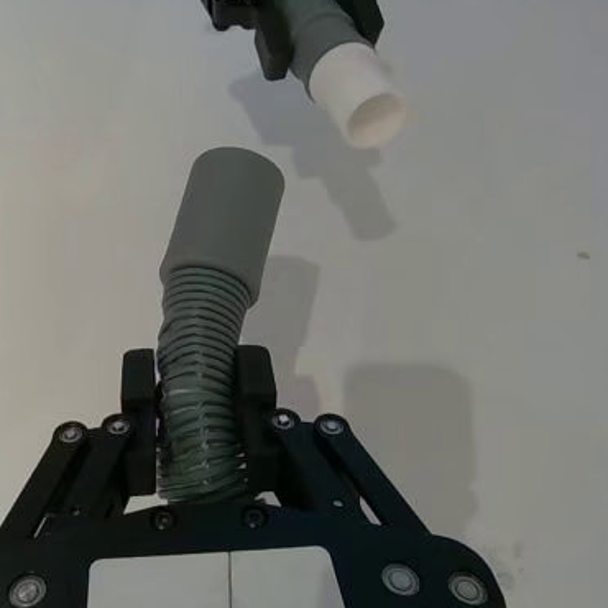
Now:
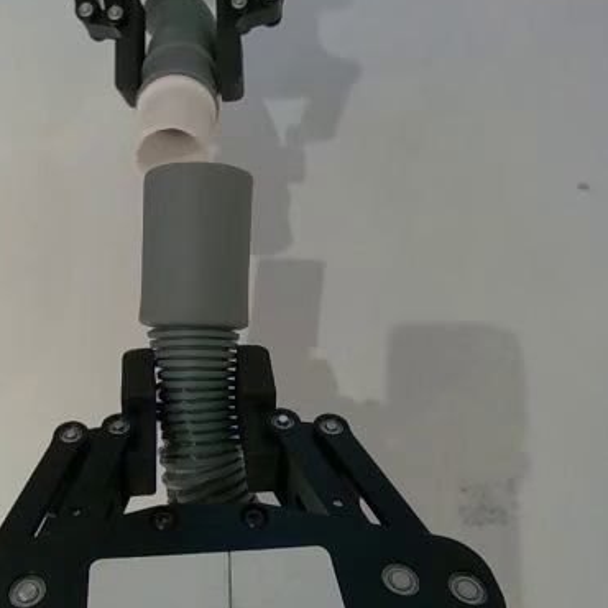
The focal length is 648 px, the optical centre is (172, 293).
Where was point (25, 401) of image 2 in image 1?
[24, 439]
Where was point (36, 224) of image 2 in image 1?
[42, 257]
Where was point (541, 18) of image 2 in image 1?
[539, 88]
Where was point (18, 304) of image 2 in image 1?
[20, 338]
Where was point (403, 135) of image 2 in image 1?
[407, 191]
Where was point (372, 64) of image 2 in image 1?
hidden
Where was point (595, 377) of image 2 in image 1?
[592, 441]
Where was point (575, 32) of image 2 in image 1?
[571, 102]
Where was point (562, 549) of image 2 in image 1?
out of view
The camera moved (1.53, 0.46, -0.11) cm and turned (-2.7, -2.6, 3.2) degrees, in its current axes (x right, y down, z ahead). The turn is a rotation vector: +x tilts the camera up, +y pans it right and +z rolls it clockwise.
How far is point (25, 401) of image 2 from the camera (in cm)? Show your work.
In image 1: (24, 439)
Lens distortion: small
Corrected for the turn = (24, 439) rotated by (2.7, 2.6, -3.2) degrees = (63, 413)
Shift in x = 63 - 25 = 38 px
Pixels from centre = 63 - 172 = -109 px
Depth = (focal length * move right - pixels from centre * move ahead) / shift = (648 * 1.53 - (-109) * (-0.11)) / 38 = (991.44 - 11.99) / 38 = 979.45 / 38 = 25.8 cm
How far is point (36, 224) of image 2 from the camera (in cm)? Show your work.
In image 1: (42, 257)
Lens distortion: small
Corrected for the turn = (42, 257) rotated by (2.7, 2.6, -3.2) degrees = (69, 233)
Shift in x = 69 - 36 = 33 px
Pixels from centre = 69 - 172 = -103 px
Depth = (focal length * move right - pixels from centre * move ahead) / shift = (648 * 1.53 - (-103) * (-0.11)) / 33 = (991.44 - 11.33) / 33 = 980.11 / 33 = 29.7 cm
